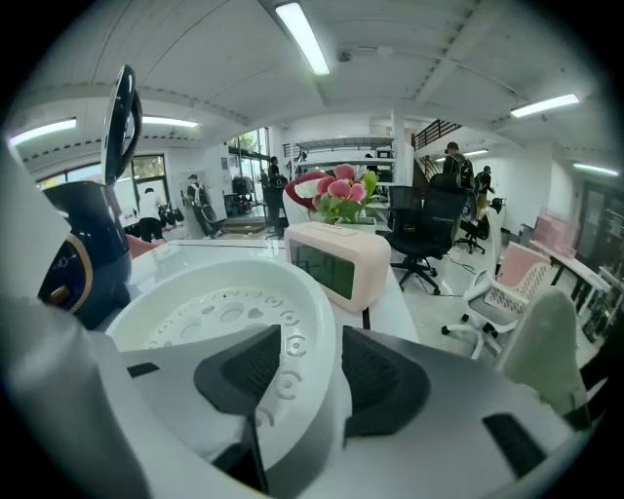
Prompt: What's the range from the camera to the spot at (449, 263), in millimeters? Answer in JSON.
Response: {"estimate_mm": 1696}

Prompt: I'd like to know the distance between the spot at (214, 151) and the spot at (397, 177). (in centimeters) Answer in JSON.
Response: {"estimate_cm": 513.7}

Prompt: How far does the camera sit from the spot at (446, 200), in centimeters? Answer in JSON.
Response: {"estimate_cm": 109.8}

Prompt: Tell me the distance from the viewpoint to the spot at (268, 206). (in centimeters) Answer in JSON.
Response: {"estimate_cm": 232.6}

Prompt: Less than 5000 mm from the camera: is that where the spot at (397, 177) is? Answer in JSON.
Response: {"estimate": true}

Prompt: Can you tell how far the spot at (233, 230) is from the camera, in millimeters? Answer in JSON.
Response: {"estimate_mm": 3664}

